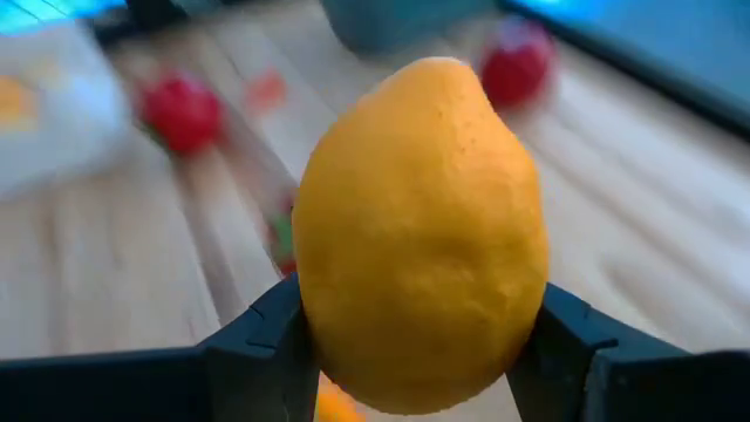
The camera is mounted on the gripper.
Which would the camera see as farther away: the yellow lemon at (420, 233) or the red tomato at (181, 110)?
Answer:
The red tomato
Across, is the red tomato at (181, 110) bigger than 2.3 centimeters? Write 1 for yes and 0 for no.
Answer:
1
